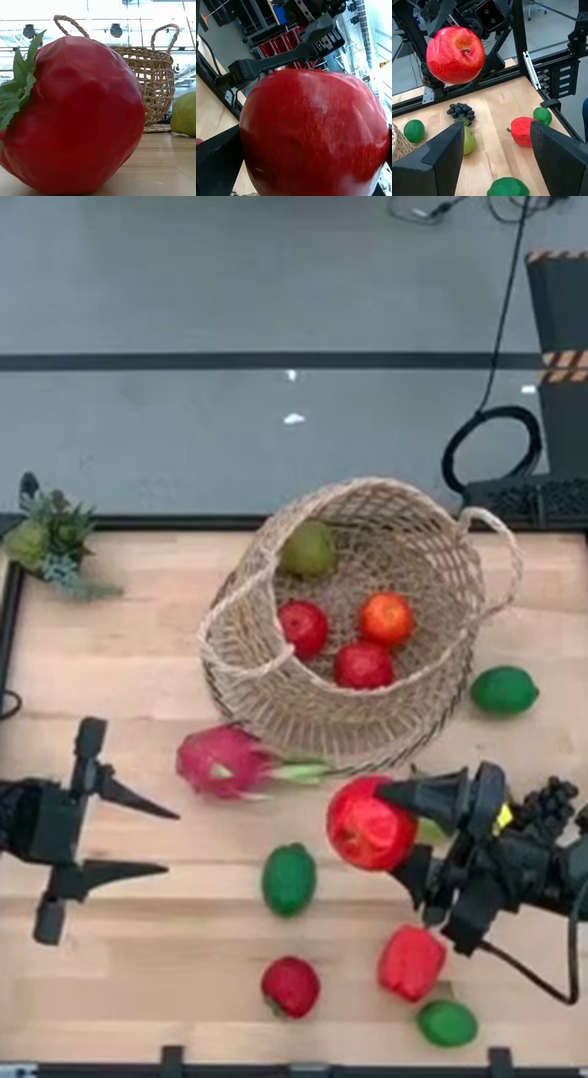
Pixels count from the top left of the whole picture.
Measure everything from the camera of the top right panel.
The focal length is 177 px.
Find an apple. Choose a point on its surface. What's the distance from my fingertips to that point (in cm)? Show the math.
Where the fingertips would meet: at (499, 130), depth ~ 11.0 cm
Apple: at (455, 54), depth ~ 21.9 cm
Forward = object depth - fingertip depth = 21.9 - 11.0 = 10.9 cm
Right of the fingertips ~ -4.4 cm
Down from the fingertips ~ -7.5 cm
Distance = sqrt(forward**2 + right**2 + down**2) = sqrt(10.9**2 + (-4.4)**2 + (-7.5)**2) = 13.9 cm
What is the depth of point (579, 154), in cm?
6.4
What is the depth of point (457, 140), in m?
0.085
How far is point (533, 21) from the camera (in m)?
3.665
